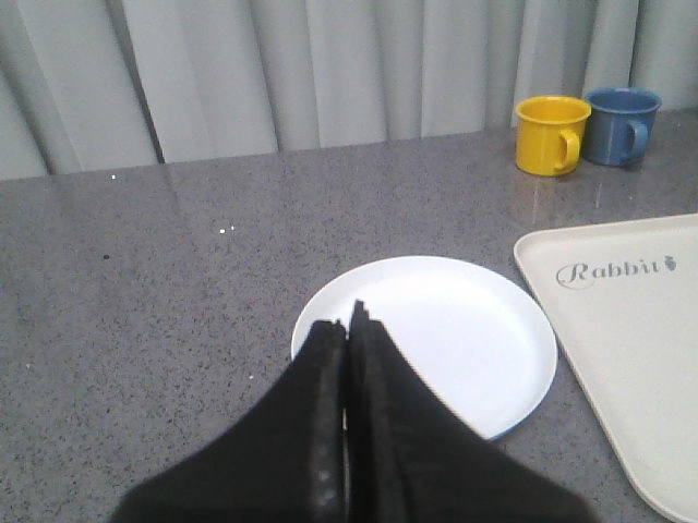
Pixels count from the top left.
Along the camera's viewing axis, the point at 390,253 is 498 mm out.
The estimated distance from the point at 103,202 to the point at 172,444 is 376 mm.
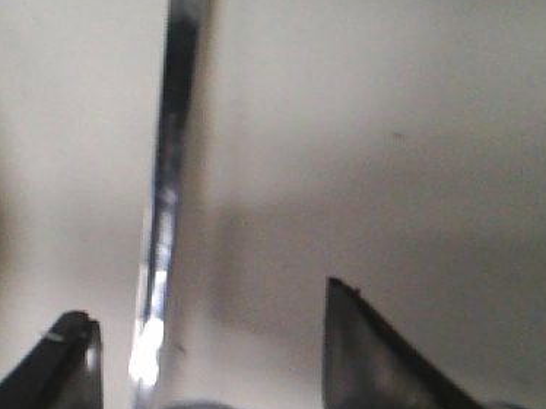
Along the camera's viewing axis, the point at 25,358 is 94 mm out.
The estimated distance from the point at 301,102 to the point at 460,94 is 34 mm.
